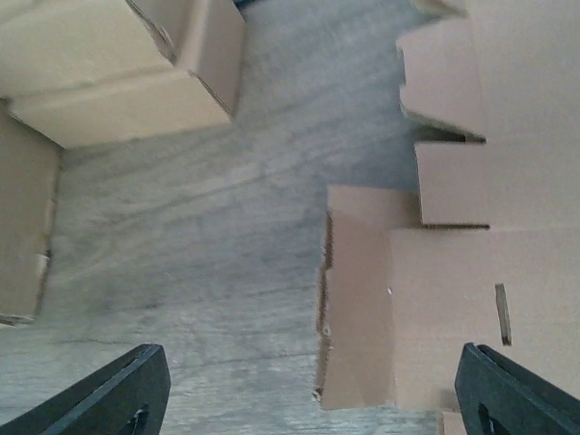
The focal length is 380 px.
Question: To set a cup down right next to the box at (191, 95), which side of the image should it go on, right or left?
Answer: left

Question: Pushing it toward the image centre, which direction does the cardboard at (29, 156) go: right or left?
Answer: right

